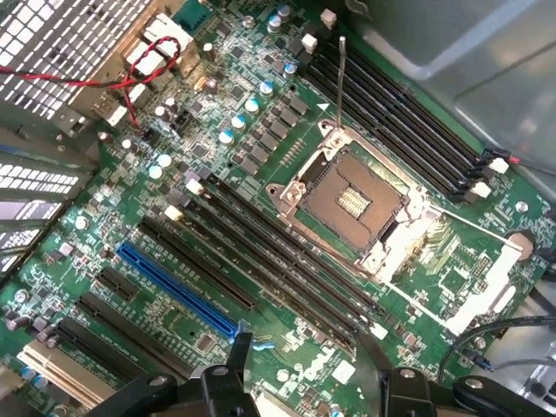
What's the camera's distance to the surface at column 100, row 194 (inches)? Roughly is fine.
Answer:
~9 inches
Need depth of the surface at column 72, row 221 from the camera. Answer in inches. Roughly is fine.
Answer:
~9 inches
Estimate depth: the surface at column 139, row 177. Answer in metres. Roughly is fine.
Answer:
~0.22 metres
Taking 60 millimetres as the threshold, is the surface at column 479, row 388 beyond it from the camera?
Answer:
Yes
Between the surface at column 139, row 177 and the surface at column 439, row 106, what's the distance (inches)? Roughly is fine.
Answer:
~8 inches
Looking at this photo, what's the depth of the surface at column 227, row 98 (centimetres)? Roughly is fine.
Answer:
~22 centimetres
